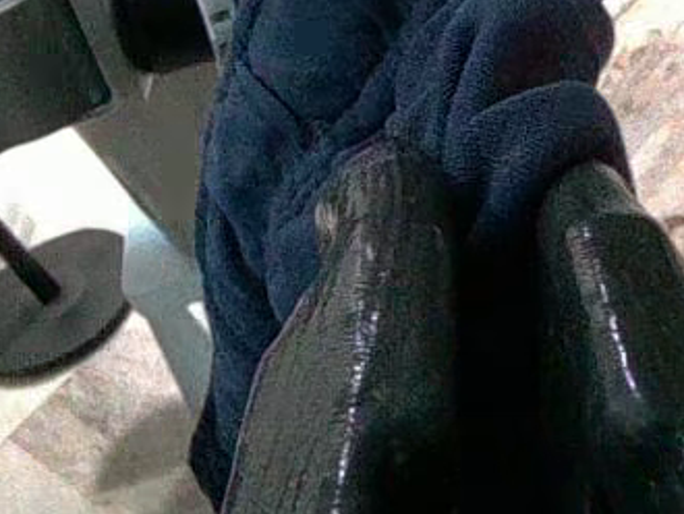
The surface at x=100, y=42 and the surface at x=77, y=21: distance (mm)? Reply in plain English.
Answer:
They're about 9 millimetres apart.
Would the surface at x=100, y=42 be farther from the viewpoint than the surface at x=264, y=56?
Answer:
Yes
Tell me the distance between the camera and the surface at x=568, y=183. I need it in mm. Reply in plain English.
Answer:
I'd say 81 millimetres.
